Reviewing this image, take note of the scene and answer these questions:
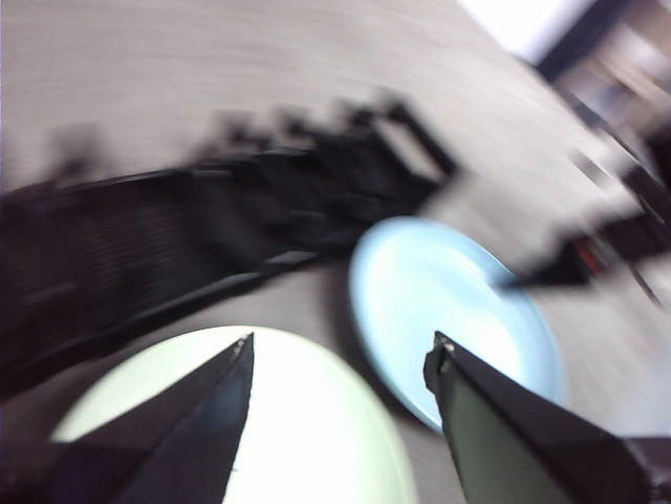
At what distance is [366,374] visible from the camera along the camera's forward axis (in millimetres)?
360

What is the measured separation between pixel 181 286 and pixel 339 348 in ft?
0.41

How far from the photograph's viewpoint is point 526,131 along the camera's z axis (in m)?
0.76

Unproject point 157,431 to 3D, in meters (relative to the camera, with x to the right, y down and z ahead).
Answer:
(-0.032, 0.031, 0.082)

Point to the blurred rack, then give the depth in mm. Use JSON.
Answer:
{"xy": [211, 232], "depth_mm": 352}

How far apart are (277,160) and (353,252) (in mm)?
106

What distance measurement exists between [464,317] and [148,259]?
0.906ft

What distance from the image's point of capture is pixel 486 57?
34.40 inches

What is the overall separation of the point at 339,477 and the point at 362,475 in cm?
1.5

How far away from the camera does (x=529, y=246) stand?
0.56m

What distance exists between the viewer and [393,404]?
0.35 m

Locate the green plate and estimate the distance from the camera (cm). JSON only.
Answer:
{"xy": [316, 421], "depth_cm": 31.6}

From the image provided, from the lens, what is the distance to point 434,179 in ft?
1.50

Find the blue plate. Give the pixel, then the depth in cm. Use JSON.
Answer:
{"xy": [440, 295], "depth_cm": 44.2}

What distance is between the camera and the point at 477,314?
1.476ft

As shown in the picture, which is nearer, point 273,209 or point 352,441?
point 352,441

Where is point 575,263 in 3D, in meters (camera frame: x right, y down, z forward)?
(0.204, 0.009, 0.422)

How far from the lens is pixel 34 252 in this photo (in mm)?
275

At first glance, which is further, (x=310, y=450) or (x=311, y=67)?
(x=311, y=67)

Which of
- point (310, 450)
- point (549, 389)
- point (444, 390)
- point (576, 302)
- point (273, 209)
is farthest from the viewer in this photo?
point (576, 302)
